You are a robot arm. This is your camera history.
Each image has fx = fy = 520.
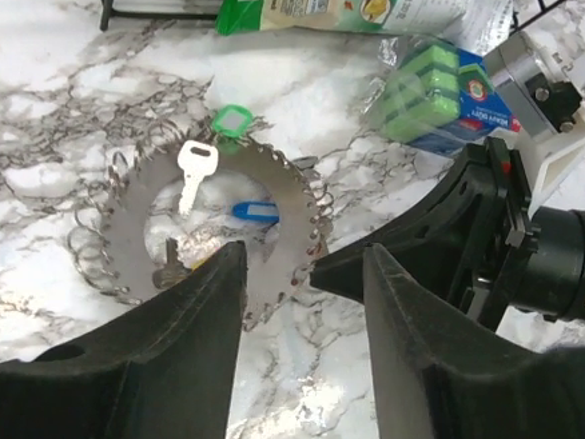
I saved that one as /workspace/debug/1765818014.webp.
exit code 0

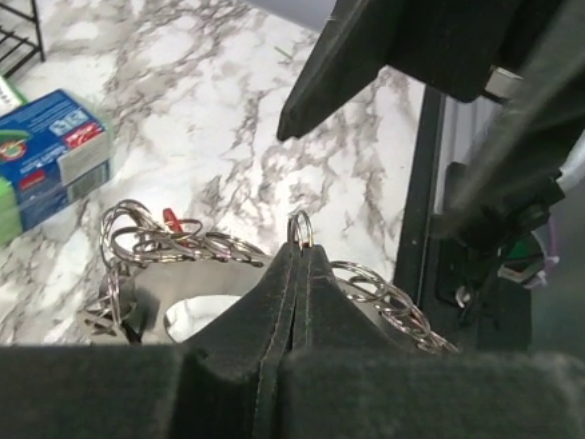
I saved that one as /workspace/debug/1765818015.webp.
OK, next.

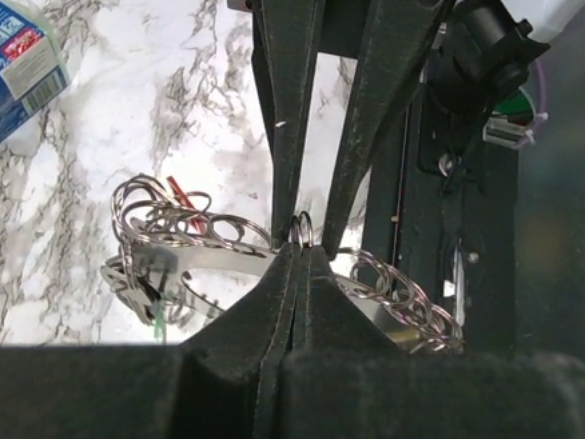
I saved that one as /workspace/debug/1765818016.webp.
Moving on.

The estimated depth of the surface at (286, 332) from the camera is 0.09 m.
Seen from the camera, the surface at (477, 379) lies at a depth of 0.03 m.
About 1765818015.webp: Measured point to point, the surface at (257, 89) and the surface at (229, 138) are 0.09 m apart.
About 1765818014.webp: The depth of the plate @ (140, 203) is 0.36 m.
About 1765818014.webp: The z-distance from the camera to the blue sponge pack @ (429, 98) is 0.40 m.
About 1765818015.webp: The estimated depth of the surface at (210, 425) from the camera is 0.05 m.
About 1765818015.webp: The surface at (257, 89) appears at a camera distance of 0.64 m.
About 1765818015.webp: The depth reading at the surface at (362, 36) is 0.16 m.
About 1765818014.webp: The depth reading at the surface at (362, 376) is 0.40 m.
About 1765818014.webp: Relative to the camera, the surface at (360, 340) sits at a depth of 0.41 m.
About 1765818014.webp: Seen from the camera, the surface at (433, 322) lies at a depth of 0.09 m.
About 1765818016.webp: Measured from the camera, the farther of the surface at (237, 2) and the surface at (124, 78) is the surface at (124, 78).
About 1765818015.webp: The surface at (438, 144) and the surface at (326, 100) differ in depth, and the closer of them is the surface at (326, 100).
